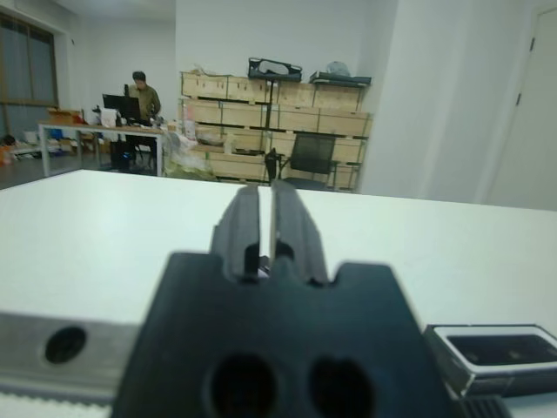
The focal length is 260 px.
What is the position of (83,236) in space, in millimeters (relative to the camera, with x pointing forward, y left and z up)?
(352, 249, -36)

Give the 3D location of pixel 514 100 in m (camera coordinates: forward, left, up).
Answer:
(2.181, -2.193, 0.966)

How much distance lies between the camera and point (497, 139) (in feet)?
7.519

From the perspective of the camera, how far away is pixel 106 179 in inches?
25.52

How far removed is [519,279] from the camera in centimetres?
32.8

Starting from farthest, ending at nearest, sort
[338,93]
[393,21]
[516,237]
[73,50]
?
[73,50]
[338,93]
[393,21]
[516,237]

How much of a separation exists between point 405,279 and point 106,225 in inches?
16.55

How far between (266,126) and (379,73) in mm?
1260

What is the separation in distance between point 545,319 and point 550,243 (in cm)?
33.1

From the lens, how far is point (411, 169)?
2.538m

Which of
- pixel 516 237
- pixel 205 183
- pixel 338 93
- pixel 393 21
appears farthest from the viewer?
pixel 338 93

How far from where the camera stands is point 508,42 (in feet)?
6.784

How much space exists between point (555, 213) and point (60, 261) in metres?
1.099

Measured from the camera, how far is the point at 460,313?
0.254m

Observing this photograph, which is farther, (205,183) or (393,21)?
(393,21)

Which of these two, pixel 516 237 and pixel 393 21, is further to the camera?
pixel 393 21

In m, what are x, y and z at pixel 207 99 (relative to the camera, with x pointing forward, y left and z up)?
(2.955, 0.663, 1.277)

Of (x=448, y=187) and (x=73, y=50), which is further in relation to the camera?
(x=73, y=50)

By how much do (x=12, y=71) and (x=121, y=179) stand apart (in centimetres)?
501.1

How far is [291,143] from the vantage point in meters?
2.988

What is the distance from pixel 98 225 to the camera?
1.275ft

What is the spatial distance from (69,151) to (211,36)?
2.966m

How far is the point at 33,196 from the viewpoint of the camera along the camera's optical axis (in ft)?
1.615
